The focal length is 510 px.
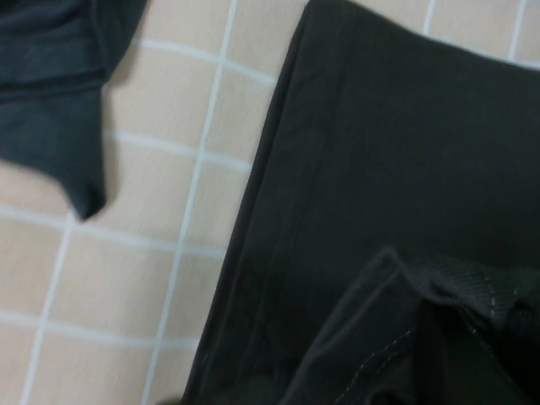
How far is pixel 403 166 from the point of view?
241 millimetres

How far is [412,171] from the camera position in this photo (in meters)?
0.24

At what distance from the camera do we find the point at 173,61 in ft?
0.71

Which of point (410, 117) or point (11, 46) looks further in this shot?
point (410, 117)

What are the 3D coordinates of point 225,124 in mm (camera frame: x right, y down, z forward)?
(-20, -34, 224)

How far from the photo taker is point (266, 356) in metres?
0.23

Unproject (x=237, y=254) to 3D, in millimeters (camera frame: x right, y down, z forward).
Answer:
(-15, 23, 225)

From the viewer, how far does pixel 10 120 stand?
19.8 centimetres

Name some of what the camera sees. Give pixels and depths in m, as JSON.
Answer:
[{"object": "dark grey-green garment", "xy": [23, 106], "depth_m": 0.199}, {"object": "shirt", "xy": [446, 157], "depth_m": 0.245}]

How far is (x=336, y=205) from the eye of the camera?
0.764ft

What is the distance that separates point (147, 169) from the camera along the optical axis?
0.712 ft

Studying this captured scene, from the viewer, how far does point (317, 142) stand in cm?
23.2

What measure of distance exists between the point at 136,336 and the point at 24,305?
0.05 meters

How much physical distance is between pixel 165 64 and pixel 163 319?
110 mm

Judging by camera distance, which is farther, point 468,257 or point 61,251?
point 468,257

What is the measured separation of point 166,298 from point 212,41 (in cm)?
11.3

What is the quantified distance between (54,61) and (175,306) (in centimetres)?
11.1
